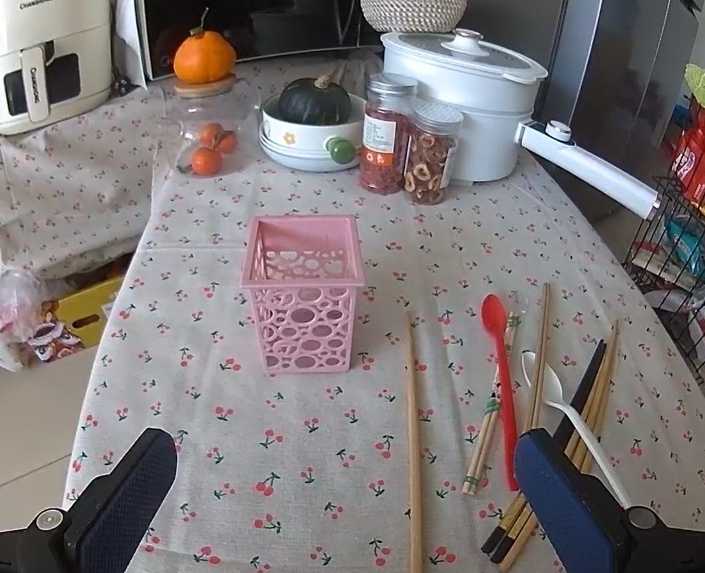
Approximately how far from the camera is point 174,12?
1.480 feet

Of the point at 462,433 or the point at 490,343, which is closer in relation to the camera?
the point at 462,433

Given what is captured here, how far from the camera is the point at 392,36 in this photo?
49.1 centimetres

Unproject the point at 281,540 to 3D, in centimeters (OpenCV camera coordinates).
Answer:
(-4.5, 16.0, 21.8)

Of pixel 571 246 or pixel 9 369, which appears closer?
pixel 571 246

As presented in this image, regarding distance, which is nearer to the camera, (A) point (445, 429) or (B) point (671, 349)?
(A) point (445, 429)

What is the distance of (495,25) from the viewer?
2.153 feet

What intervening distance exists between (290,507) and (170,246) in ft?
0.99

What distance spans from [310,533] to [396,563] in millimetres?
59

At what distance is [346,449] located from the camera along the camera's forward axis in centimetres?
27.1

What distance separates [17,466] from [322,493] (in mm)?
633

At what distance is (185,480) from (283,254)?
184 millimetres

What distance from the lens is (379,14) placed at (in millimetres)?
511

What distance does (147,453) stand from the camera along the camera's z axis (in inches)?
3.04

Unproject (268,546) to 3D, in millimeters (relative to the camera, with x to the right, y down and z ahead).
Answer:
(-53, 163, 214)

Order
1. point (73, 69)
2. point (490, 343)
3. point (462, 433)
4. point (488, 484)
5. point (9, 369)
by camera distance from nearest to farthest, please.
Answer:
1. point (488, 484)
2. point (462, 433)
3. point (490, 343)
4. point (73, 69)
5. point (9, 369)

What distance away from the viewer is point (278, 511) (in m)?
0.23

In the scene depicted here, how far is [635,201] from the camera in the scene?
16.12 inches

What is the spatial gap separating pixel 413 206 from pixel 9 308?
0.62m

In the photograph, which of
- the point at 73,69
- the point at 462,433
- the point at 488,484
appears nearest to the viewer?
the point at 488,484

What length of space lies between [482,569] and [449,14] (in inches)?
25.88

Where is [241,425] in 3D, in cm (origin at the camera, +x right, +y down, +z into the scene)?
(-8.1, 10.1, 27.7)

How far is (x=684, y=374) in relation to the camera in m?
0.33
